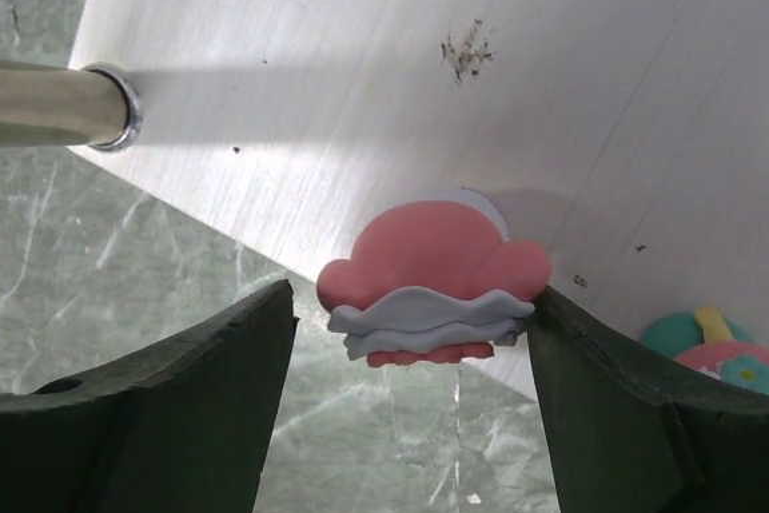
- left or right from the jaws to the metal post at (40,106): left
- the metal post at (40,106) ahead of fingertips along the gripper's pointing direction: 4 centimetres
